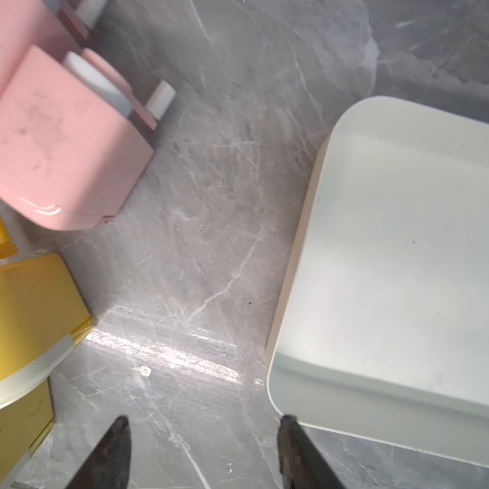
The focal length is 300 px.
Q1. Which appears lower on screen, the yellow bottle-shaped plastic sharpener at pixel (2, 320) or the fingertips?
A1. the fingertips

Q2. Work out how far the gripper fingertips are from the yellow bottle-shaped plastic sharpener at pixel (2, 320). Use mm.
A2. 120

